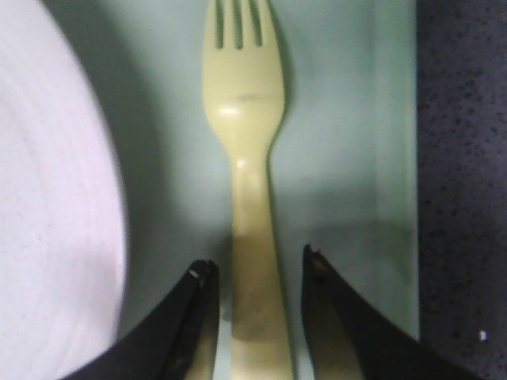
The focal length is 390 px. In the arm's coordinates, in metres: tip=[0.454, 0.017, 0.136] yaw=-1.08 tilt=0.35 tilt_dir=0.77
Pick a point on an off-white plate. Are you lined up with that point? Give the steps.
Off-white plate: pixel (62, 223)
Spot straight below the gripper: (264, 277)
Gap right in the image ≈ -0.067 m
Gap up in the image ≈ 0.020 m
Image right, in the arm's axes = (cos(yaw), sin(yaw)) = (cos(-1.08), sin(-1.08)) = (0.471, -0.882)
Image up, in the arm's axes = (-sin(yaw), cos(yaw)) = (0.882, 0.471)
Move = gap right × image right + gap up × image up = -0.067 × (0.471, -0.882) + 0.020 × (0.882, 0.471) = (-0.014, 0.069) m
Target = tip + move = (0.454, 0.017) + (-0.014, 0.069) = (0.440, 0.086) m
Distance to move = √((-0.014)² + 0.069²) = 0.070 m
Lined up (within 0.02 m)? 0.070 ≥ 0.02, so no
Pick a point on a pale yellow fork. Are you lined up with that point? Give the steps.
Pale yellow fork: pixel (242, 77)
Spot straight below the gripper: (264, 277)
Gap right in the image ≈ -0.005 m
Gap up in the image ≈ 0.065 m
Image right, in the arm's axes = (cos(yaw), sin(yaw)) = (cos(-1.08), sin(-1.08)) = (0.471, -0.882)
Image up, in the arm's axes = (-sin(yaw), cos(yaw)) = (0.882, 0.471)
Move = gap right × image right + gap up × image up = -0.005 × (0.471, -0.882) + 0.065 × (0.882, 0.471) = (0.055, 0.035) m
Target = tip + move = (0.454, 0.017) + (0.055, 0.035) = (0.509, 0.052) m
Distance to move = √(0.055² + 0.035²) = 0.065 m
Lined up (within 0.02 m)? 0.065 ≥ 0.02, so no
